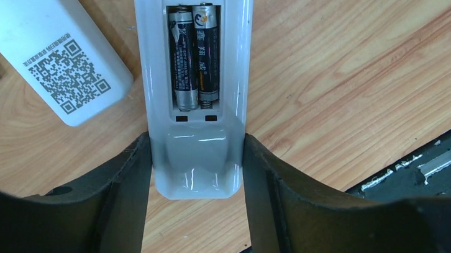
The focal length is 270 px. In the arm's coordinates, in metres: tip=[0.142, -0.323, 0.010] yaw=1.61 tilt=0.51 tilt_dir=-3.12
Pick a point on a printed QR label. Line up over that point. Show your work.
Printed QR label: pixel (63, 70)
Going straight down, the gripper lands at: (197, 138)
Gap right in the image ≈ -0.058 m
Gap up in the image ≈ 0.043 m
Image right, in the arm's axes = (cos(yaw), sin(yaw)) = (cos(1.61), sin(1.61)) = (-0.039, 0.999)
Image up, in the arm's axes = (-sin(yaw), cos(yaw)) = (-0.999, -0.039)
Move = gap right * image right + gap up * image up = -0.058 * (-0.039, 0.999) + 0.043 * (-0.999, -0.039) = (-0.041, -0.060) m
Goal = tip + move = (0.142, -0.323) + (-0.041, -0.060) = (0.101, -0.383) m
Distance to move = sqrt((-0.041)^2 + (-0.060)^2) = 0.073 m
Already lined up (within 0.02 m)? 0.073 >= 0.02, so no
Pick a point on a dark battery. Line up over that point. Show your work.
Dark battery: pixel (183, 60)
Going straight down, the gripper lands at: (197, 138)
Gap right in the image ≈ -0.007 m
Gap up in the image ≈ 0.047 m
Image right, in the arm's axes = (cos(yaw), sin(yaw)) = (cos(1.61), sin(1.61)) = (-0.039, 0.999)
Image up, in the arm's axes = (-sin(yaw), cos(yaw)) = (-0.999, -0.039)
Move = gap right * image right + gap up * image up = -0.007 * (-0.039, 0.999) + 0.047 * (-0.999, -0.039) = (-0.047, -0.009) m
Goal = tip + move = (0.142, -0.323) + (-0.047, -0.009) = (0.095, -0.332) m
Distance to move = sqrt((-0.047)^2 + (-0.009)^2) = 0.048 m
Already lined up (within 0.02 m)? 0.048 >= 0.02, so no
